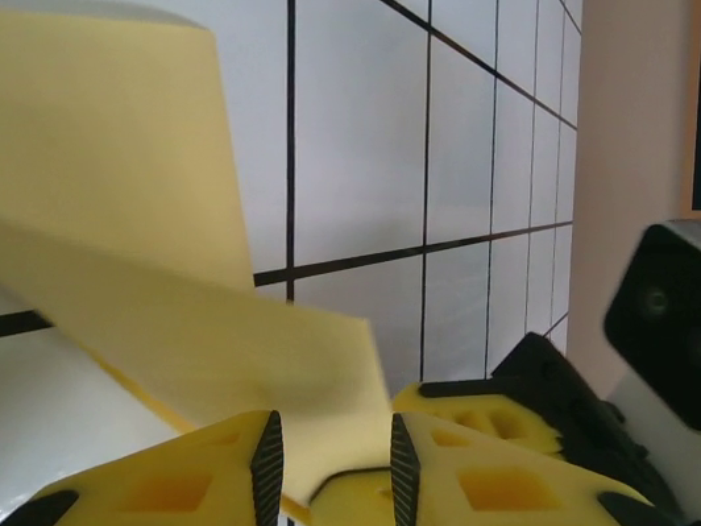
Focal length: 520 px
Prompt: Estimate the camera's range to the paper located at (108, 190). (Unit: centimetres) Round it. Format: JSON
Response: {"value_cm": 11}

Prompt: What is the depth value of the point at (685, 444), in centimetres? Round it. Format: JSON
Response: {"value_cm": 15}

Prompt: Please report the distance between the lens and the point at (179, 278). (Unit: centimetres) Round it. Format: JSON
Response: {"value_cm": 12}

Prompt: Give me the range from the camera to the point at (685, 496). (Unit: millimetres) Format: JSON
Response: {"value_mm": 147}

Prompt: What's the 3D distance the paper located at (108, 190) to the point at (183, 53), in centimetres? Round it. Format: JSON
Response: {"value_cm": 4}

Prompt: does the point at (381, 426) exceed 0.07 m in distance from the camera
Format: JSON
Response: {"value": true}

